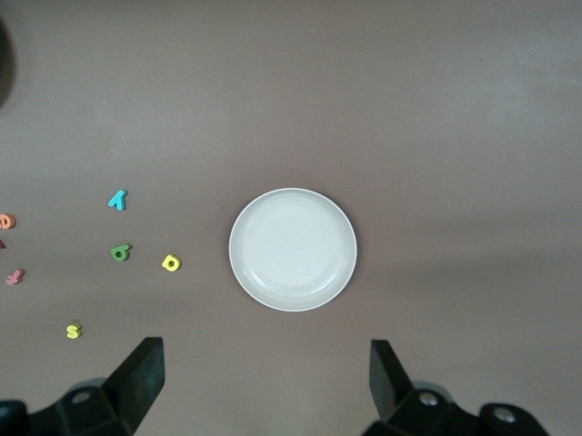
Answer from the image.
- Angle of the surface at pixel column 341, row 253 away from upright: 70°
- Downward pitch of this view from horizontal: 80°
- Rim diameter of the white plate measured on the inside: 18.7 centimeters
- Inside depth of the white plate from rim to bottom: 1.7 centimeters
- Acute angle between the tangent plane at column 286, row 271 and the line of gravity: 88°
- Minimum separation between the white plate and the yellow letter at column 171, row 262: 8.9 centimeters
